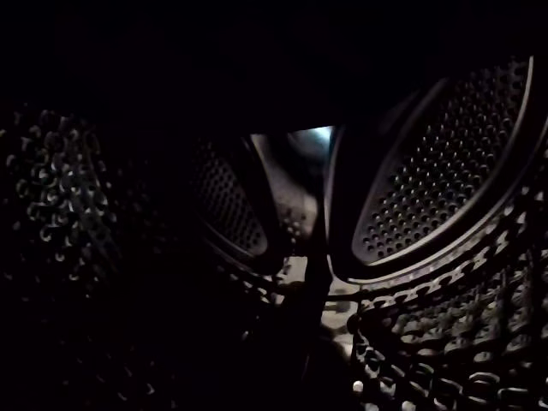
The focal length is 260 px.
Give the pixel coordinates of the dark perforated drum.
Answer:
(429, 170)

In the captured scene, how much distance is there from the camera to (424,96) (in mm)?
166
